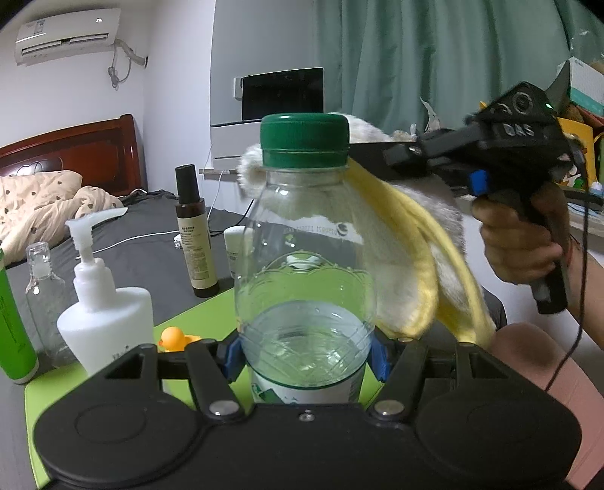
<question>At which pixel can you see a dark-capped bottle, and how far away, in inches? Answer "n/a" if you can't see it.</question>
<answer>(196, 234), 14.5 inches</answer>
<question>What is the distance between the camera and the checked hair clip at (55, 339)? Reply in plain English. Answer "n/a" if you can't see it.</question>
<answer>n/a</answer>
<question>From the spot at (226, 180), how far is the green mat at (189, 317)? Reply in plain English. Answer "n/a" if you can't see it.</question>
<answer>26.3 inches</answer>
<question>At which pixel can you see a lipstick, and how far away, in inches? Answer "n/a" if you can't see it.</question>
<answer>n/a</answer>
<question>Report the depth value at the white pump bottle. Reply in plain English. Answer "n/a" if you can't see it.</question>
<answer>About 5.2 inches from the camera.</answer>
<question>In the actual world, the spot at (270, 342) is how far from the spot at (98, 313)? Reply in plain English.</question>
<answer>roughly 4.4 inches</answer>
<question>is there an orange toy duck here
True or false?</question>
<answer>True.</answer>
